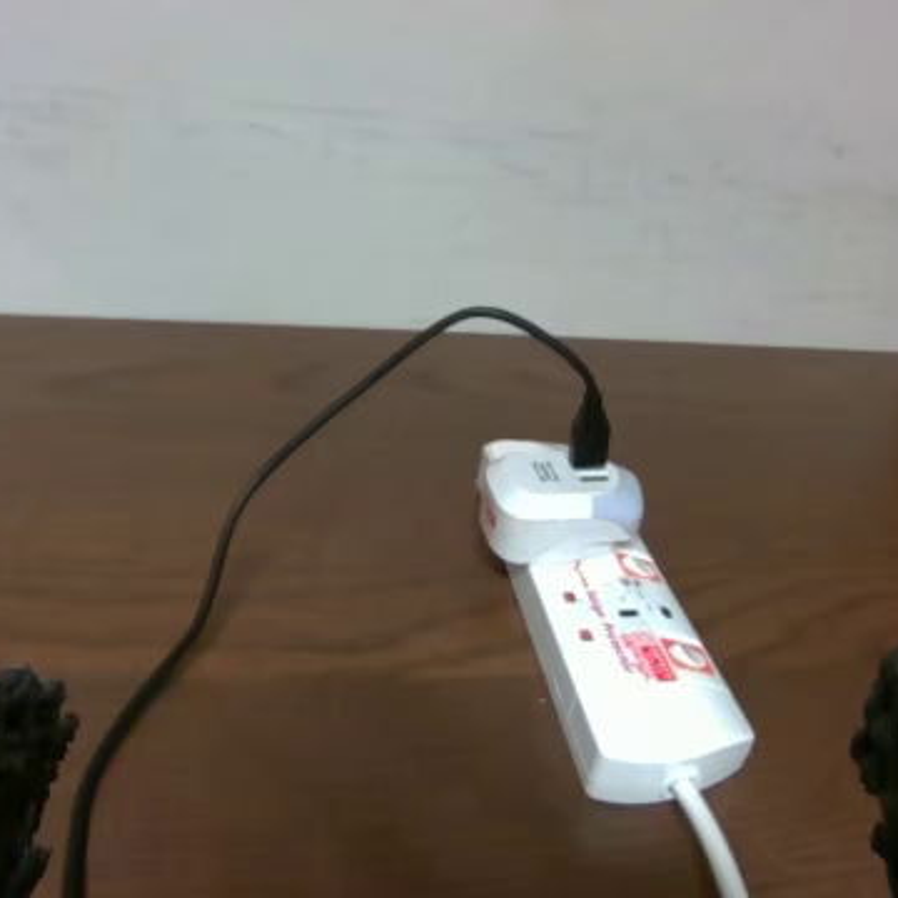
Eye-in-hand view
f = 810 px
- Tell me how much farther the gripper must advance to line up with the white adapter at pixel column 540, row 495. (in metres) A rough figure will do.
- 0.24 m
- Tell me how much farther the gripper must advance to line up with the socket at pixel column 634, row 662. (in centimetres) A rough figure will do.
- 17 cm
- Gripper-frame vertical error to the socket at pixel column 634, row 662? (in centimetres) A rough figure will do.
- down by 13 cm
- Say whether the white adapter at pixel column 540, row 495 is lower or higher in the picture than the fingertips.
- higher
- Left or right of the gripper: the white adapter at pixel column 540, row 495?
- right
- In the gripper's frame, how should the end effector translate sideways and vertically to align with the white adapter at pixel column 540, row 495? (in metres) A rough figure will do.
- right by 0.04 m / down by 0.09 m
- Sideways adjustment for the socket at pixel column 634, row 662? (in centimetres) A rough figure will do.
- right by 7 cm
